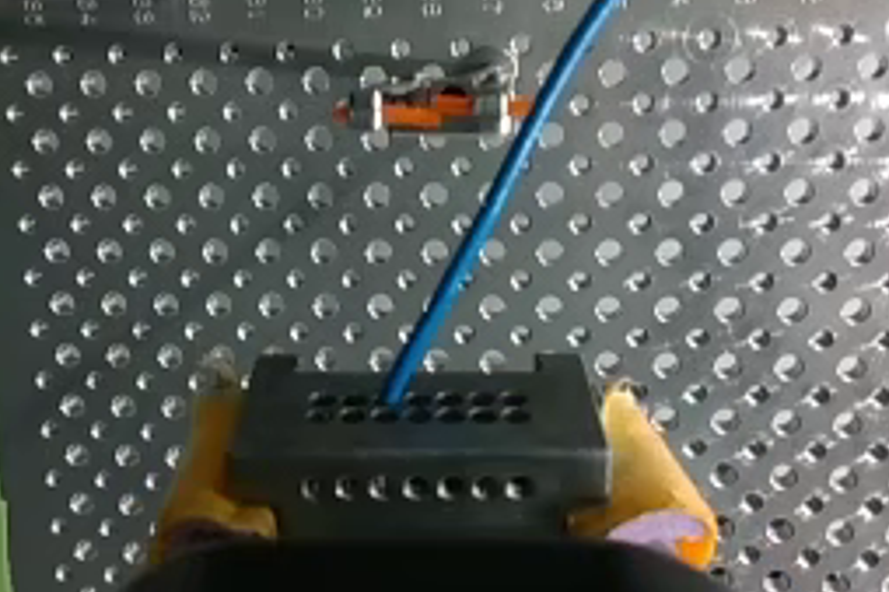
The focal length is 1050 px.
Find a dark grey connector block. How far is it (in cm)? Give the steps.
Position in the image: (418, 443)
Endpoints: (232, 446), (607, 446)
Size in the image = 607 − 232 = 375 px
True size ≈ 4.1 cm
Depth = focal length × true size ÷ size in the image = 1050 × 4.1 ÷ 375 = 11.5 cm
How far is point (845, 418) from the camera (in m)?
0.36
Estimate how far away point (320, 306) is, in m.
0.38
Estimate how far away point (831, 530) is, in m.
0.37
